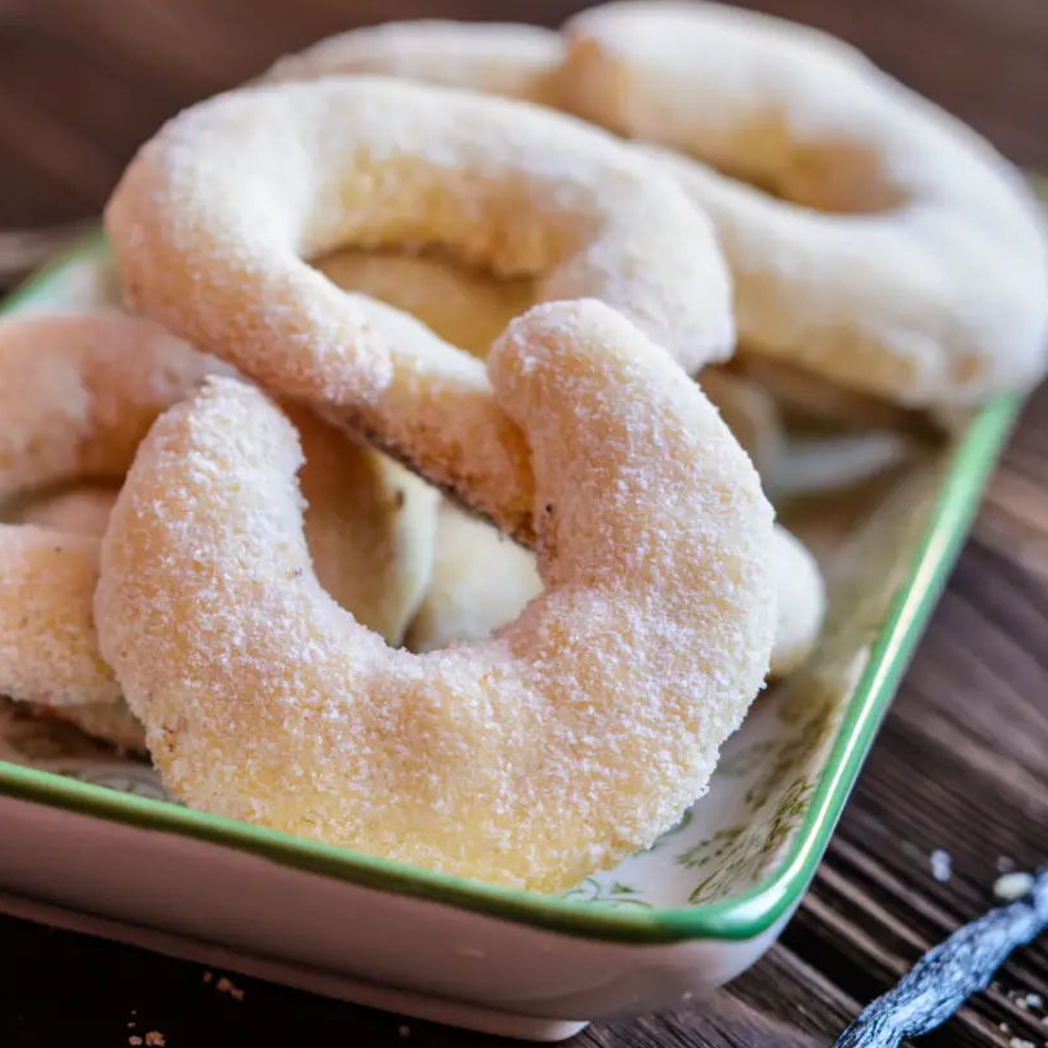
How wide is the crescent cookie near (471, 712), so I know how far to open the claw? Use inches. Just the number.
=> 2.2
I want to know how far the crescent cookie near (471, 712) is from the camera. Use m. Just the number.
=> 0.176
